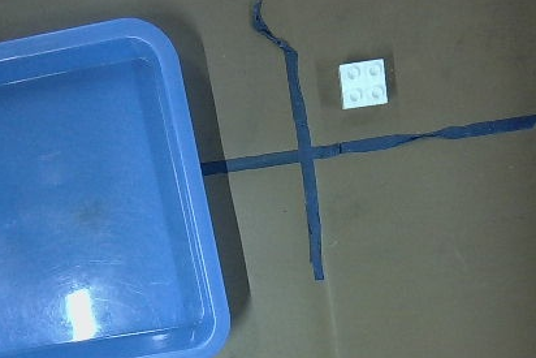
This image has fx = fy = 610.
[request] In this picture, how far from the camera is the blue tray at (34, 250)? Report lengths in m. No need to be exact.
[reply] ~0.49 m
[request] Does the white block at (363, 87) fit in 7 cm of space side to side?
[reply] yes
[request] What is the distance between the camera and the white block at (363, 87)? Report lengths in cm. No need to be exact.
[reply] ~43 cm
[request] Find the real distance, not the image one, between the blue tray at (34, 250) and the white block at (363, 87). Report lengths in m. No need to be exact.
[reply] ~0.29 m
